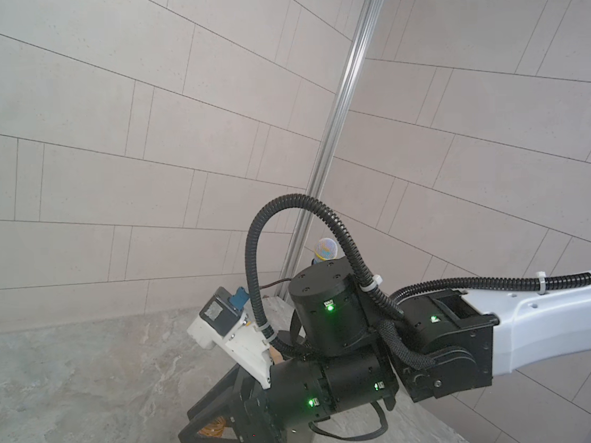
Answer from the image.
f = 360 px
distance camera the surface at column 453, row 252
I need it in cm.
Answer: It's about 84.2 cm away.
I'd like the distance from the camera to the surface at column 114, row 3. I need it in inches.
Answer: I'd estimate 23.1 in.
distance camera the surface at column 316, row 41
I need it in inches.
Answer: Roughly 35.2 in from the viewpoint.
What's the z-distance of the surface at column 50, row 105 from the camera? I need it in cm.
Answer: Maybe 56.5 cm.
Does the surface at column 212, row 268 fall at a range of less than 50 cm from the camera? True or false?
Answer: False.
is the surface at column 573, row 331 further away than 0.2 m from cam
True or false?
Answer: True.
